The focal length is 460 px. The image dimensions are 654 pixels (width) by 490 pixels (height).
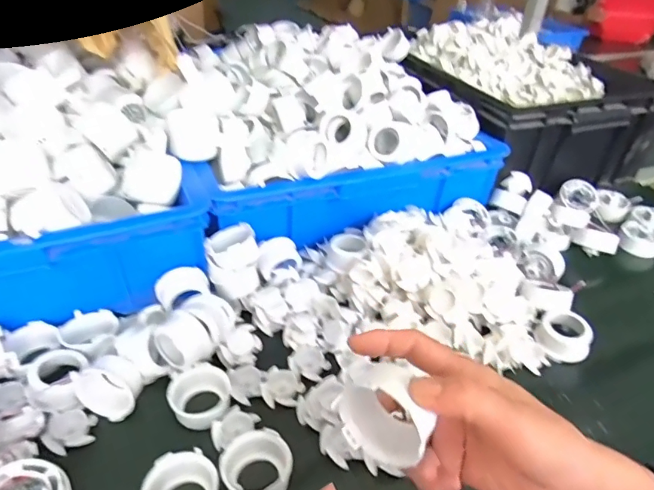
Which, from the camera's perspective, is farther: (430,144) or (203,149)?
(430,144)

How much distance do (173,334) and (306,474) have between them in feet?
0.556

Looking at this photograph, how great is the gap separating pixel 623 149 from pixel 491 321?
1.540 feet

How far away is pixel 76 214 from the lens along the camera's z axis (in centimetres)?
45.7

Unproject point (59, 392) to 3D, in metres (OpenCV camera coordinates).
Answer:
(-0.236, 0.130, 0.408)

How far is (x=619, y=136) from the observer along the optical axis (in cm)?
71.7

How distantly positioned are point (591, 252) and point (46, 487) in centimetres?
66.3

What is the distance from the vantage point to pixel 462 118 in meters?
0.650

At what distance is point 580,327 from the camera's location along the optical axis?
50.5cm

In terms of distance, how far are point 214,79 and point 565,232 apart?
52.8cm

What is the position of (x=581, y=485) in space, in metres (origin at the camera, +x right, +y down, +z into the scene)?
(0.136, 0.129, 0.248)

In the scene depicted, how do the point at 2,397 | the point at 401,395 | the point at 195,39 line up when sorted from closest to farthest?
1. the point at 401,395
2. the point at 2,397
3. the point at 195,39

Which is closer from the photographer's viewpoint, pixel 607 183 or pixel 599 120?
pixel 599 120

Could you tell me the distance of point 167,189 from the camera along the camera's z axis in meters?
0.513

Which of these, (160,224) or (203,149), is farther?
(203,149)

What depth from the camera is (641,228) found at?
660 mm

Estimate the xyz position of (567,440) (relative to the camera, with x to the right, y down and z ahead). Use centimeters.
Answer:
(13.1, 10.7, 25.2)

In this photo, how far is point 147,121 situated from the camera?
623 mm

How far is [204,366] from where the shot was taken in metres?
0.437

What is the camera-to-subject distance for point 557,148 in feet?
2.272

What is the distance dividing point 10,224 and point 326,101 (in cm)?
40.3

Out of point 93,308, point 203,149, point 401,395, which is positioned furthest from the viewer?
point 203,149

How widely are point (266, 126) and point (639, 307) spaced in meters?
0.561
